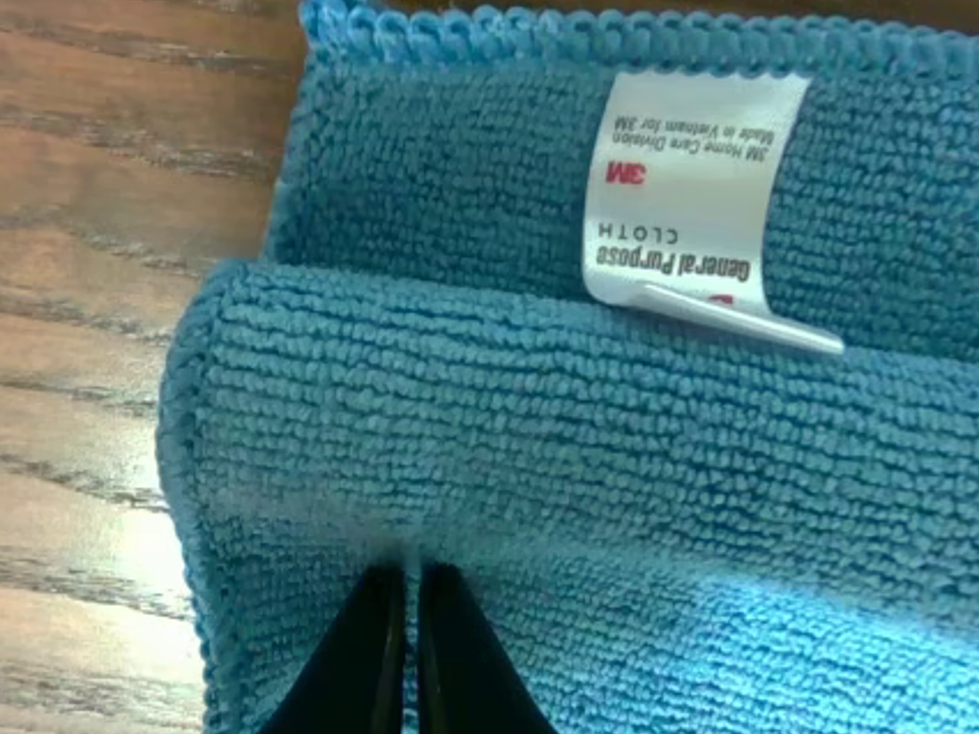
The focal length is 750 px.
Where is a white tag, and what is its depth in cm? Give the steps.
Location: (694, 130)
Edges: (711, 326), (719, 78)
Size in pixels = √((719 - 711)² + (326 - 78)²) = 248 px
True size ≈ 2.6 cm
Depth = focal length · true size / size in pixels = 750 · 2.6 / 248 = 7.9 cm
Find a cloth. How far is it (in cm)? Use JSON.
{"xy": [793, 548], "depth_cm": 8.0}
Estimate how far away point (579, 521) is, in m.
0.081
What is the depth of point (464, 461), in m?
0.080
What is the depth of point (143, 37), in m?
0.084
